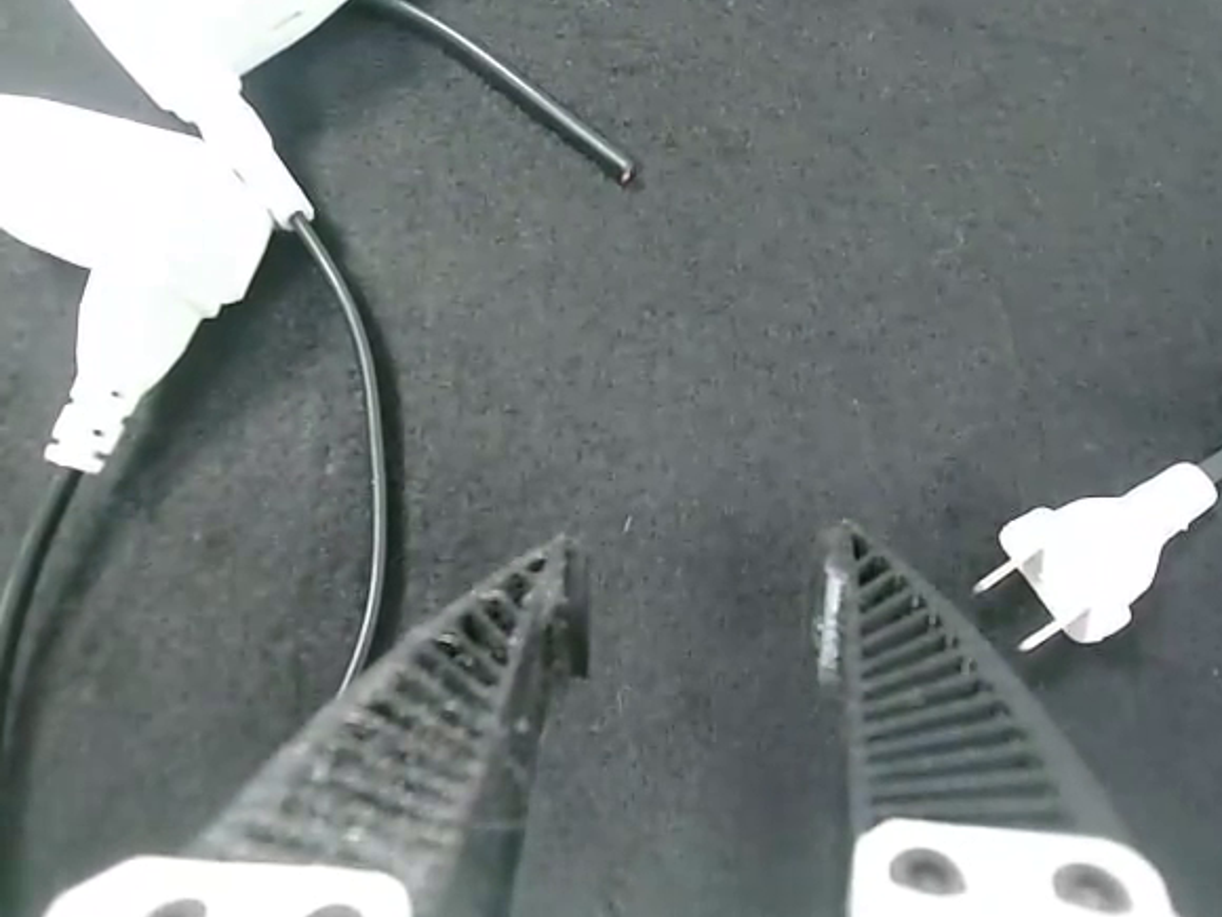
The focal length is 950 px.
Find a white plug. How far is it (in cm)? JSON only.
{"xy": [1088, 555], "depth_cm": 15.6}
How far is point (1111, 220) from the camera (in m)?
0.188
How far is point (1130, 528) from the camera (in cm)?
15.8
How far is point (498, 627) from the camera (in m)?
0.109
